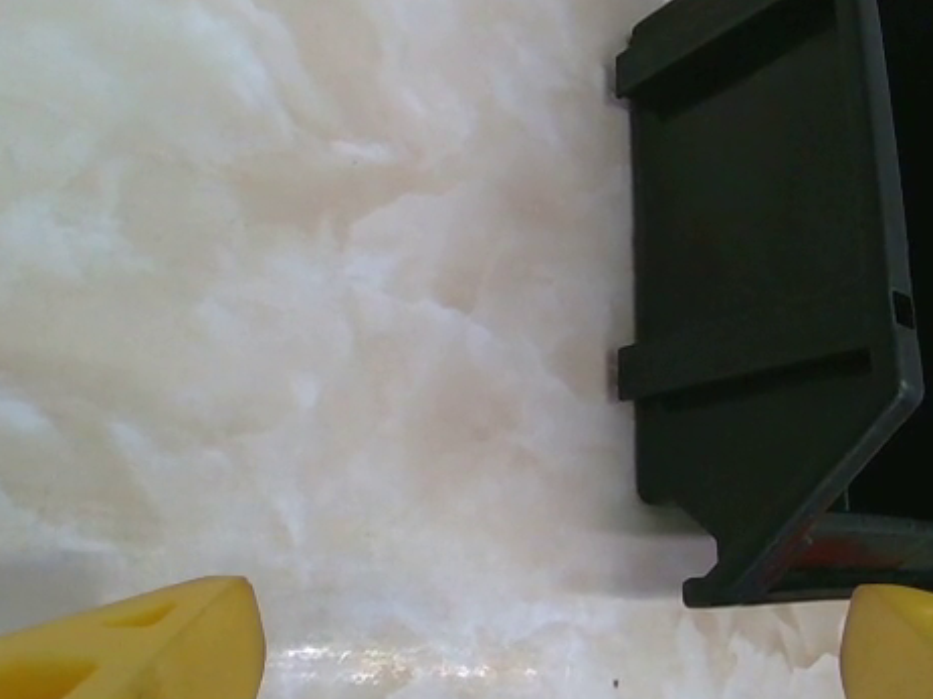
What forward advance puts the fingertips level with the black bin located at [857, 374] in millimetres?

About 68 mm.

My fingers vs the black bin: how far apart, left to right in millimetres?

Best guess: 60 mm to the right.

